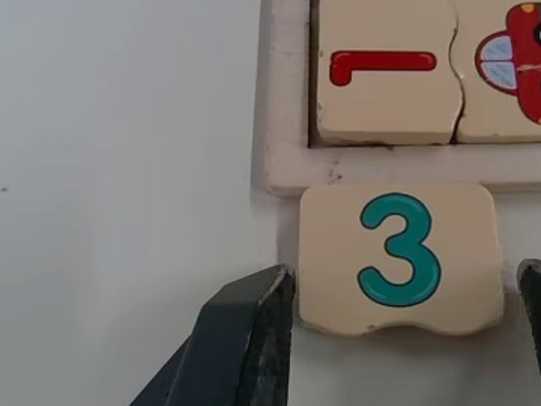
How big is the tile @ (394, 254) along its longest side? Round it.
Approximately 4 cm
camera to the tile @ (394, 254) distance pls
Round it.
Approximately 10 cm
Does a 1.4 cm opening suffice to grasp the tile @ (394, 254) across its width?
Nope
